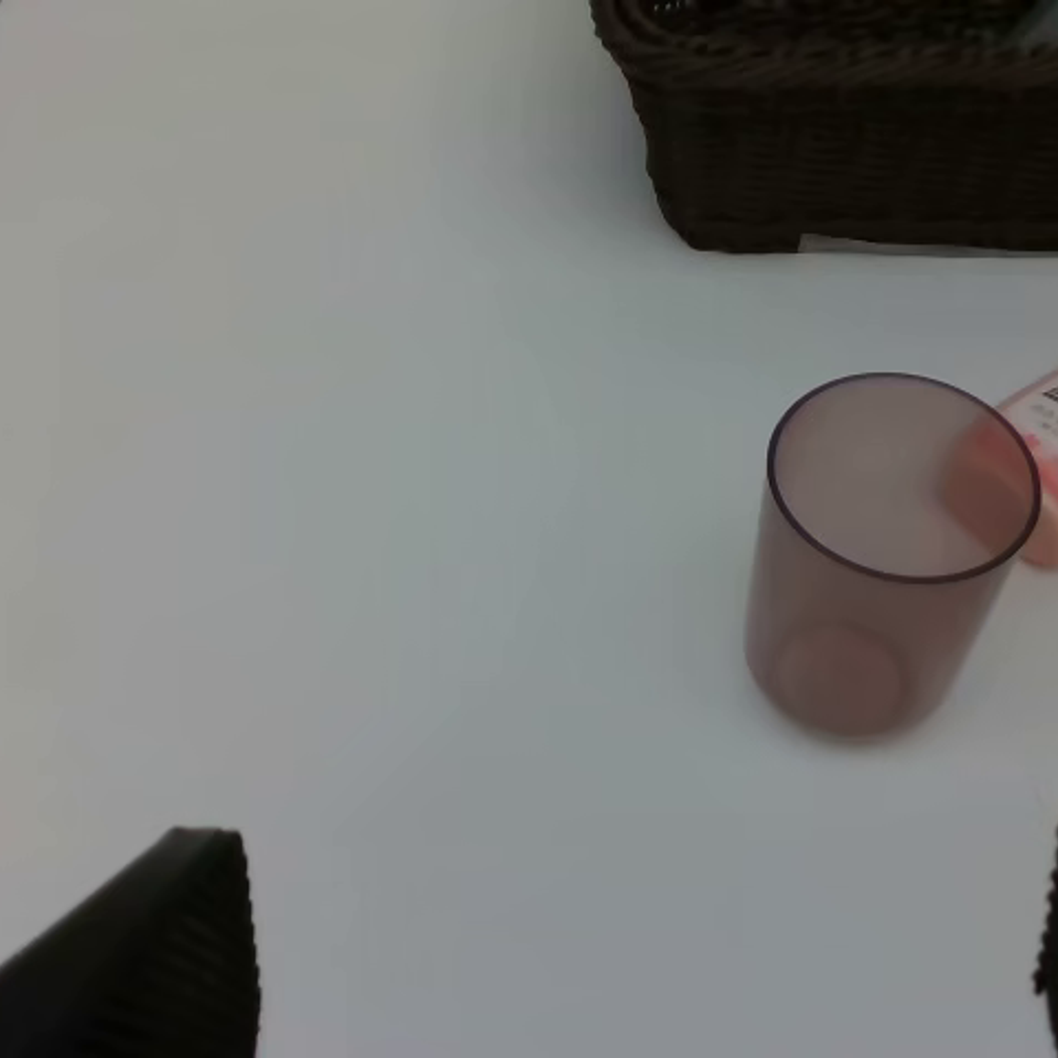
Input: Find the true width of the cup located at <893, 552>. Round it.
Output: The cup located at <893, 552>: about 6 centimetres.
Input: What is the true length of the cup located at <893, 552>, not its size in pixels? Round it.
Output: Around 11 centimetres, longest side.
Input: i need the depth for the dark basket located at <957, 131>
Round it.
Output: Approximately 47 centimetres.
